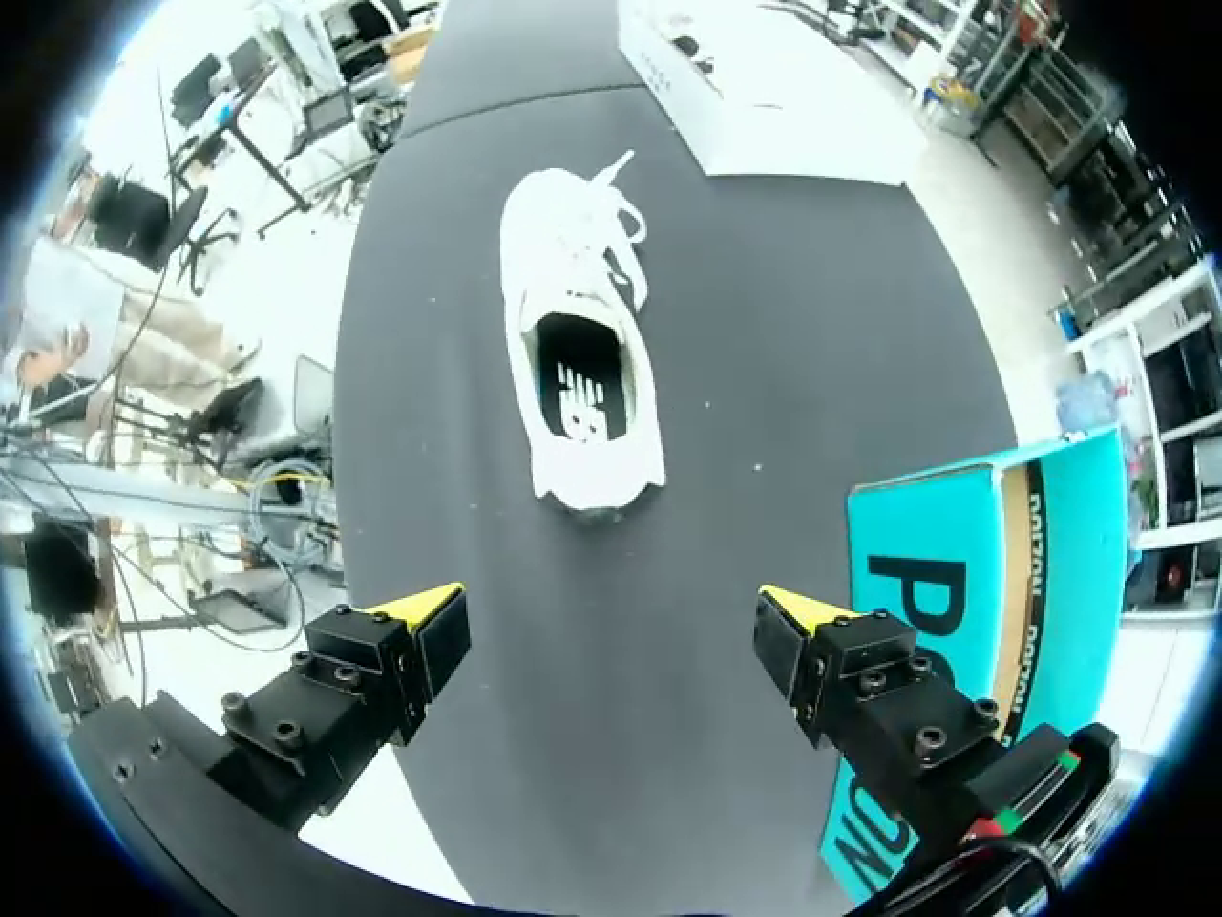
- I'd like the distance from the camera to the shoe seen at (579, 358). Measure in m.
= 0.265
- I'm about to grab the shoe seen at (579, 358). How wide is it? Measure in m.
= 0.076
